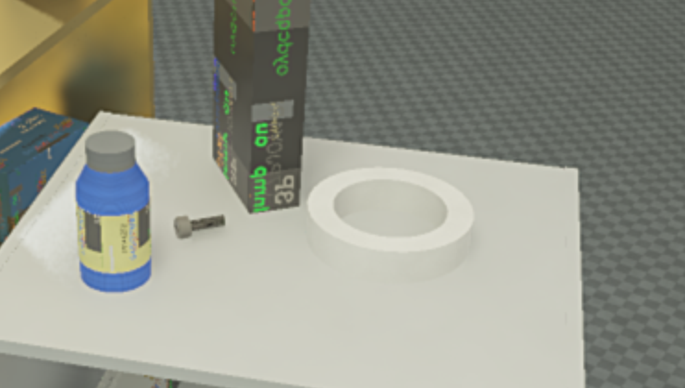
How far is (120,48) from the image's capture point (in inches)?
44.21

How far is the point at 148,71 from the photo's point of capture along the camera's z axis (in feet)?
3.69

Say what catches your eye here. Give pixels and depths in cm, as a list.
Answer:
- box (17, 167): 104.6 cm
- bottle (113, 215): 70.5 cm

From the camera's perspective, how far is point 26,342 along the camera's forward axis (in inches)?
26.91

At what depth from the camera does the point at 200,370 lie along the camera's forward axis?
2.207 ft

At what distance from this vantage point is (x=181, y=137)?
0.92m

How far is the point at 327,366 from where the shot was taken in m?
0.68
